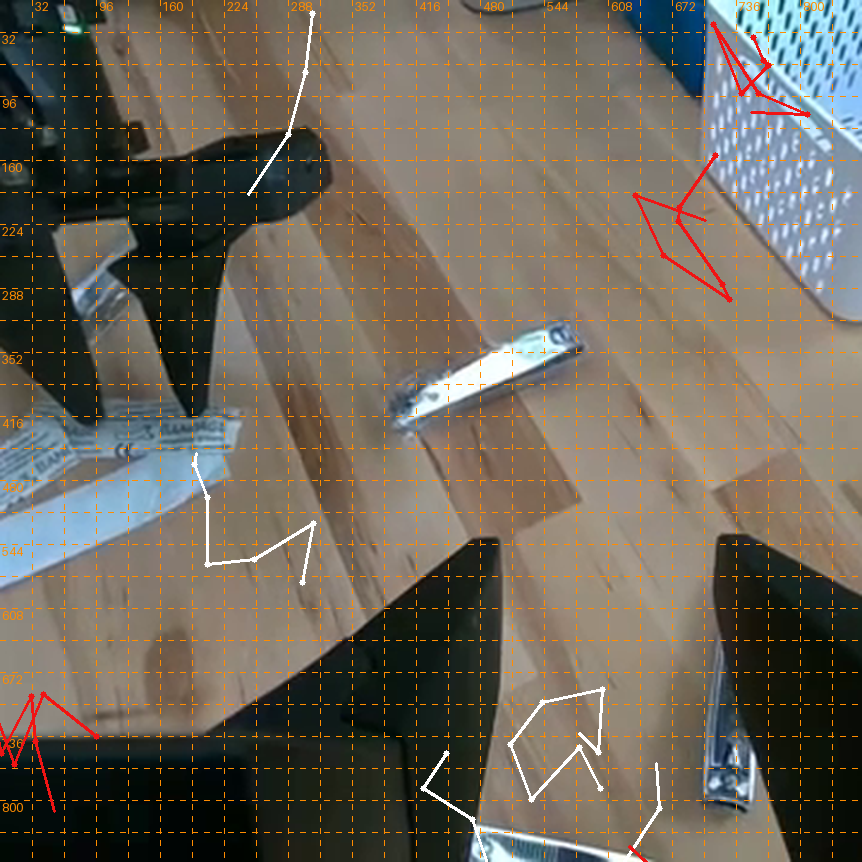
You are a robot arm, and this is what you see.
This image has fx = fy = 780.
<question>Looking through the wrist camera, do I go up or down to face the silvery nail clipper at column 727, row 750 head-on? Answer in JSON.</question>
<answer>{"result": "down"}</answer>
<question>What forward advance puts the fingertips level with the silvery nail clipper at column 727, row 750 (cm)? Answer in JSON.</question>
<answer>{"result_cm": 9.1}</answer>
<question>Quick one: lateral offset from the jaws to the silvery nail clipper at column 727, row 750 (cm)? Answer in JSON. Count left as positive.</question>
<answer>{"left_cm": -4.5}</answer>
